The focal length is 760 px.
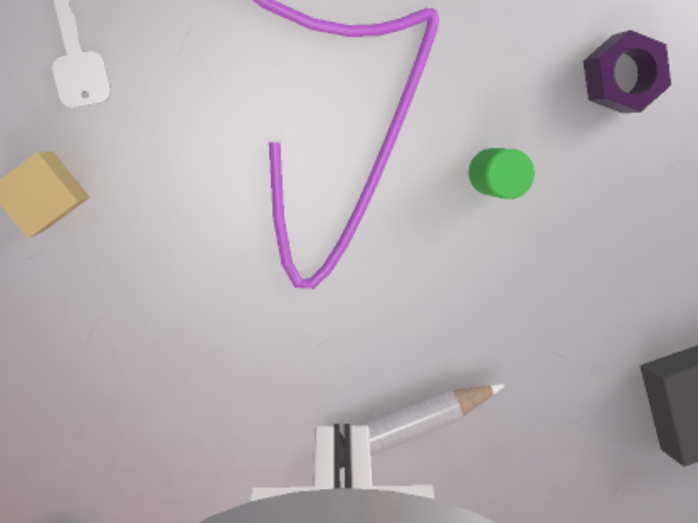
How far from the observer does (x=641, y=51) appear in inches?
16.15

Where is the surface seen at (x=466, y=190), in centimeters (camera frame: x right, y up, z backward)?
(6.6, 4.0, -42.6)

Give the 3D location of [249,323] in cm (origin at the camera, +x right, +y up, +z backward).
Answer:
(-5.5, -3.5, -42.1)

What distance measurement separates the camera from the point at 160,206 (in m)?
0.41

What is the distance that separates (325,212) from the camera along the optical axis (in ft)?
1.37

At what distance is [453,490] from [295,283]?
0.521ft

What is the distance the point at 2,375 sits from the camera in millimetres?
407

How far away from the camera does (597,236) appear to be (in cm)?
44.1

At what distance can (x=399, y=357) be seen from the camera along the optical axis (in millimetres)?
436

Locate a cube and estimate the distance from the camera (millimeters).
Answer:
(39, 192), 366 millimeters

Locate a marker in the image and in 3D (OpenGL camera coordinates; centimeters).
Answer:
(421,417), at (4.0, -8.7, -42.4)

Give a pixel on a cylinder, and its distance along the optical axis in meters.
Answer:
(502, 172), 0.393 meters

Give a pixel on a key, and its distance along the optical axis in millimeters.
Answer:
(78, 63), 384 millimeters

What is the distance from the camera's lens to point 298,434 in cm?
43.5

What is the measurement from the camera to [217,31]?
1.294 ft
